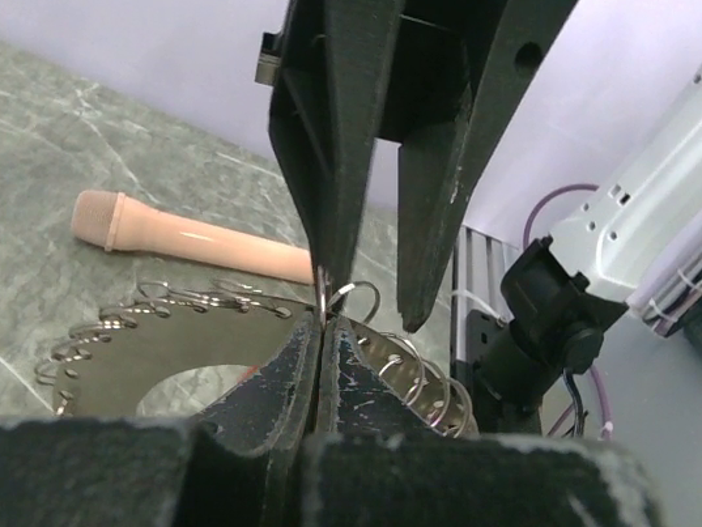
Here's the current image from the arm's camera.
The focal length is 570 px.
Estimate the camera's range to the surface at column 667, row 330. [centimeters] Reply in plain English.
I'd say 74 cm.

distance camera the surface at column 411, row 307
[centimeters] Reply in plain English.
16 cm or so.

Depth of the surface at column 394, row 13 from the viewer (centimeters)? Reply in plain English.
It's 14 cm away.

Give me the range from the camera to the surface at column 557, row 12. [centimeters] Reply in plain English.
It's roughly 15 cm from the lens.

